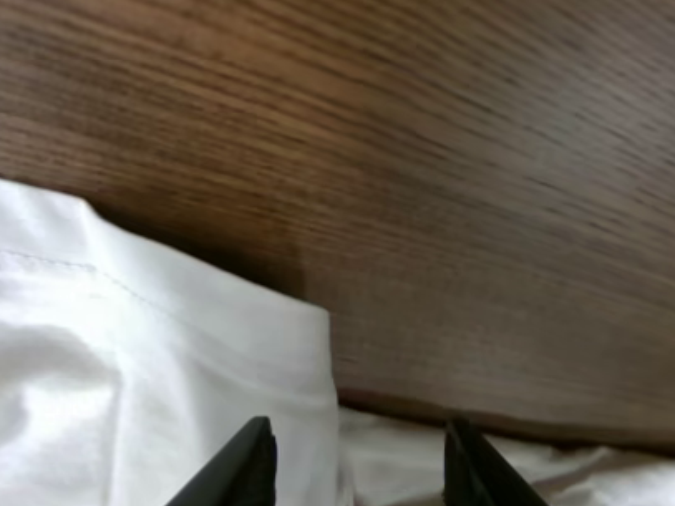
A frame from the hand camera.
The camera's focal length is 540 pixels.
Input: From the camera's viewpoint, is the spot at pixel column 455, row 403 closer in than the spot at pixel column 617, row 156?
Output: No
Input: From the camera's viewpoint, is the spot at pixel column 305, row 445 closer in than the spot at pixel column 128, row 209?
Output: No
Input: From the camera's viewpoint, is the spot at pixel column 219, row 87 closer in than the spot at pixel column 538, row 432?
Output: Yes
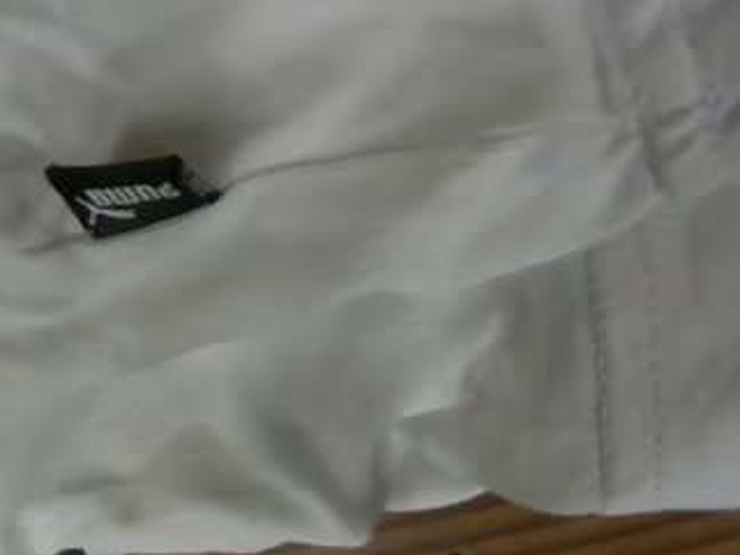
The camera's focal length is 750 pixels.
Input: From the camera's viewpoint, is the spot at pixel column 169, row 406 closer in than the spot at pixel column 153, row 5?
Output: No
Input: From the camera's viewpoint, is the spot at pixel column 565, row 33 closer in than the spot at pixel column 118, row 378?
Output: Yes
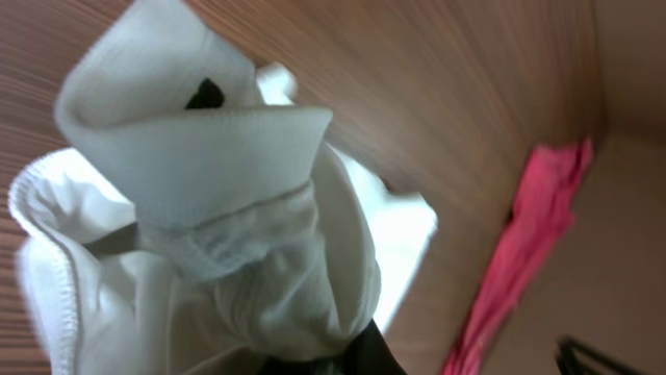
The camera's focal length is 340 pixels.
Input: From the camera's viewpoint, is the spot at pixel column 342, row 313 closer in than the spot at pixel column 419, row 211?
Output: Yes
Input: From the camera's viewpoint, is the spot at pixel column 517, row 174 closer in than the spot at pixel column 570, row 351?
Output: No
